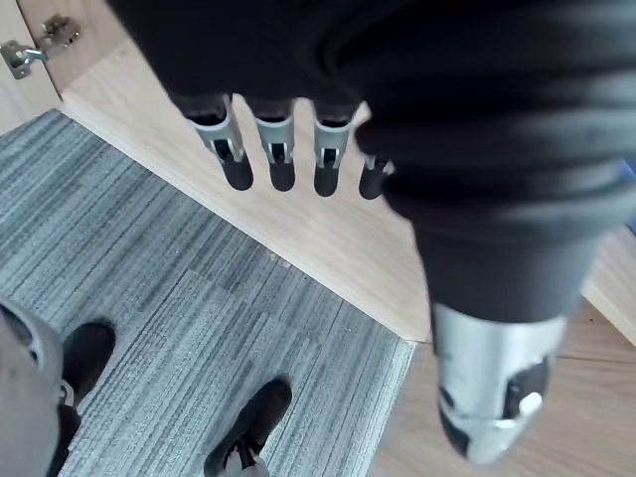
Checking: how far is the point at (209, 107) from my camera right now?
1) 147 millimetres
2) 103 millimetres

2)

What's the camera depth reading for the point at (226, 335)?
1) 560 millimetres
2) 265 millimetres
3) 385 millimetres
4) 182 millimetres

1)

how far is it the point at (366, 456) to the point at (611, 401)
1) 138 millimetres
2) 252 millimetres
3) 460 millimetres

3)

